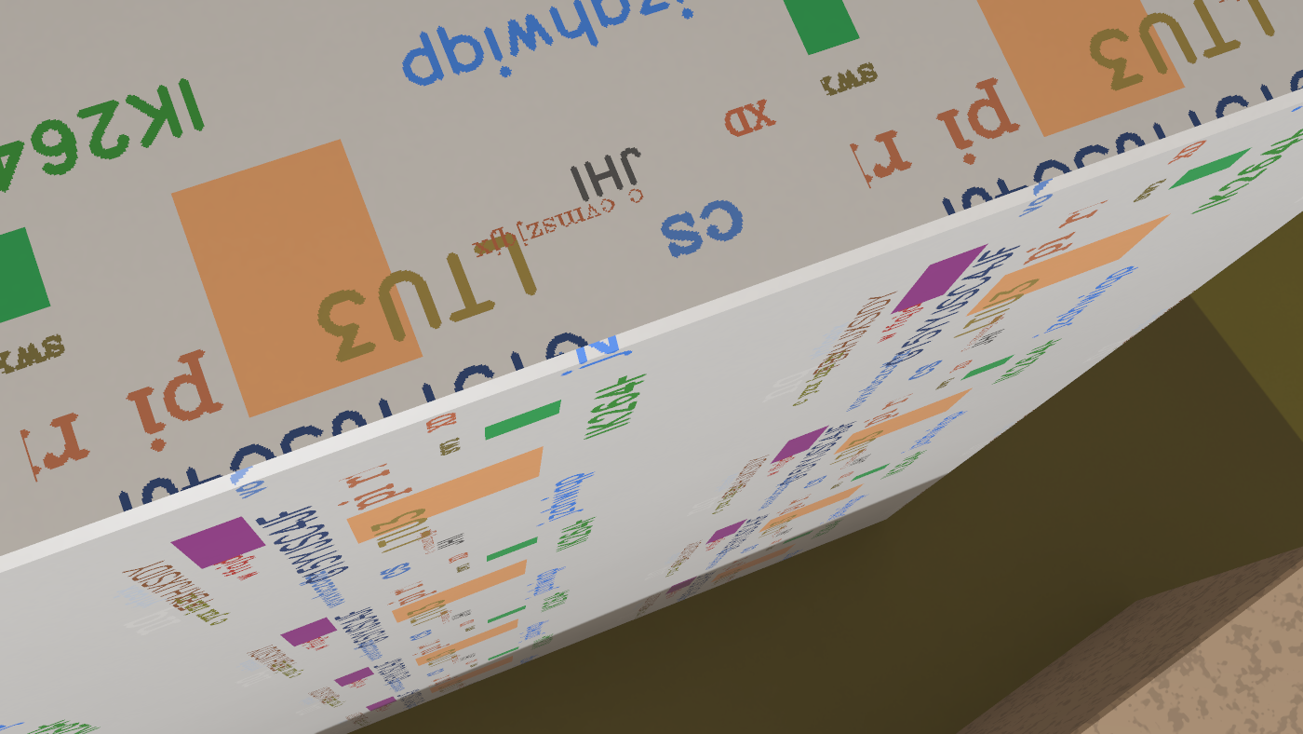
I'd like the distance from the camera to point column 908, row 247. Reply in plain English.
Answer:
Approximately 11.1 cm.
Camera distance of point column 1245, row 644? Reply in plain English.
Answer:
Roughly 25.1 cm.
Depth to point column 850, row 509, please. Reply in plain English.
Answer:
28.2 cm, roughly.
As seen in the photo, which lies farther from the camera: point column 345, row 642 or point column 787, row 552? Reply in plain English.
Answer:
Point column 787, row 552 is the farther one.
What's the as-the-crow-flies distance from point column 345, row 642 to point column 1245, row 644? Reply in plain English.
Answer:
The distance is about 14.7 cm.
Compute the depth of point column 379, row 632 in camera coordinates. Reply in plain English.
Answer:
Roughly 19.1 cm from the viewpoint.
